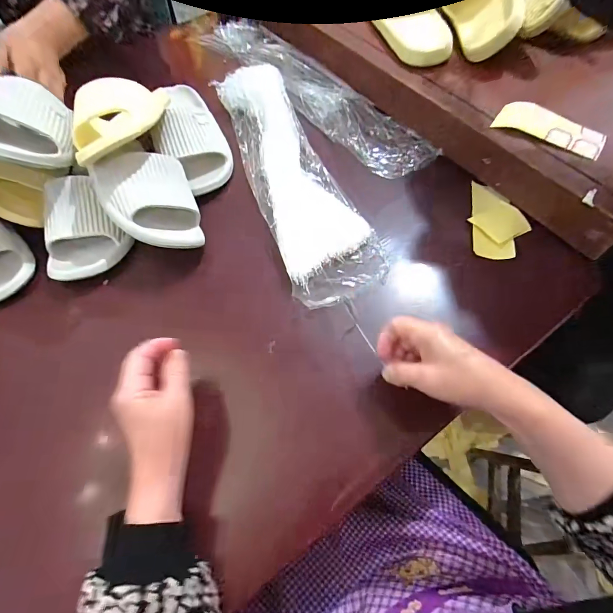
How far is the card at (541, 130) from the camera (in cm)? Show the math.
Endpoints: (499, 112), (604, 146)
Actual span ≈ 14.6 cm
Span in pixels = √((604 − 499)² + (146 − 112)²) = 110 px
Focal length ≈ 360 px
Depth = focal length × actual span / span in pixels = 360 × 14.6 / 110 = 47.8 cm
